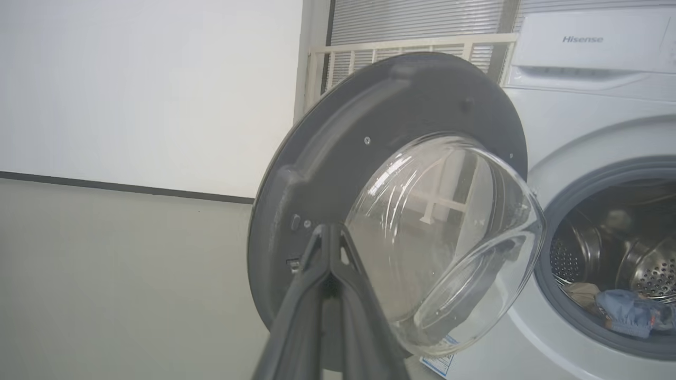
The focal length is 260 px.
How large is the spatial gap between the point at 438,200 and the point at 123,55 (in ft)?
5.852

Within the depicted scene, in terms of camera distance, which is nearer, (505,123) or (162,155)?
(505,123)

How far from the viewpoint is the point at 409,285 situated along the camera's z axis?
0.281m

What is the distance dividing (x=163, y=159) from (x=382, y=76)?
1667 mm

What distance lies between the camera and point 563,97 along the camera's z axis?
419mm

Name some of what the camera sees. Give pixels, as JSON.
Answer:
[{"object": "cream railing", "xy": [412, 44]}]

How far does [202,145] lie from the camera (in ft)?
5.009

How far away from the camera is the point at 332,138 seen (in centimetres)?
24.3

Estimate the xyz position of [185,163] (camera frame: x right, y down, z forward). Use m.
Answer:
(-0.948, -0.243, 1.533)

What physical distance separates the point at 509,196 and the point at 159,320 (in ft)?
2.939

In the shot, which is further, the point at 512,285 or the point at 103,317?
the point at 103,317

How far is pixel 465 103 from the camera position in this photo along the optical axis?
0.309 m

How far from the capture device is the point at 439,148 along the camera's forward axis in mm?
286

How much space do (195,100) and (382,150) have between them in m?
1.559

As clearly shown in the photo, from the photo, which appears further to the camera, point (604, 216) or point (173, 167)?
point (173, 167)

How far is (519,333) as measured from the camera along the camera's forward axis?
516mm

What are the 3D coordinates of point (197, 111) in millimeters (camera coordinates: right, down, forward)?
(-837, -533, 1463)

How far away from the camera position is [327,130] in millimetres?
244
